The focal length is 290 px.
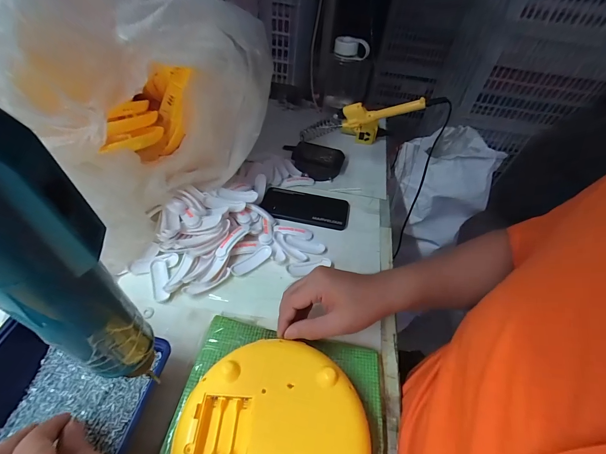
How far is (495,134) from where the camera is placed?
61.48 inches

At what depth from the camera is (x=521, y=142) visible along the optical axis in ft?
5.107

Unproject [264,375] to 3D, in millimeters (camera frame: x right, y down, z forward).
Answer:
(-40, 154, 301)

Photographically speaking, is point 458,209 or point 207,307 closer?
point 207,307

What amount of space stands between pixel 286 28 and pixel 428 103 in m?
1.159

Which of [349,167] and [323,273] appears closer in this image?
[323,273]

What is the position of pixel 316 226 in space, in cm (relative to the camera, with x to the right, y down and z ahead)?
(2.4, -0.1, 52.3)

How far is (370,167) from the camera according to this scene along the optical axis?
0.682 metres

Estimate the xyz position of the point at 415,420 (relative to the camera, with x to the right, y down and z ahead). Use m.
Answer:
(0.118, 0.203, 0.305)

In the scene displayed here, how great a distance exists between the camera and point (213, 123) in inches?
17.66

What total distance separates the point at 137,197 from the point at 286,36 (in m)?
1.310

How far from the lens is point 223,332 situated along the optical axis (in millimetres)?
369

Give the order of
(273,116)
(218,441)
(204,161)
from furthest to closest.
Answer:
(273,116) → (204,161) → (218,441)

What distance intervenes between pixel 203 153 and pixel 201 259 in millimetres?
178

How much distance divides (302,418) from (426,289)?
0.650 feet

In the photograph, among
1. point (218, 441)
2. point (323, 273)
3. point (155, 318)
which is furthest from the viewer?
point (155, 318)

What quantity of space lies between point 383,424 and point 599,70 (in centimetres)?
179.6

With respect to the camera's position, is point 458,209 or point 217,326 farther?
point 458,209

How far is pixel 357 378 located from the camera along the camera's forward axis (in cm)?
34.4

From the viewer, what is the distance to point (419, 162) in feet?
2.379

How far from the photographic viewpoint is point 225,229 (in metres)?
0.445

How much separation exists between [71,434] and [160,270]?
0.224 metres

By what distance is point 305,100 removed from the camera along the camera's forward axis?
2.902 feet
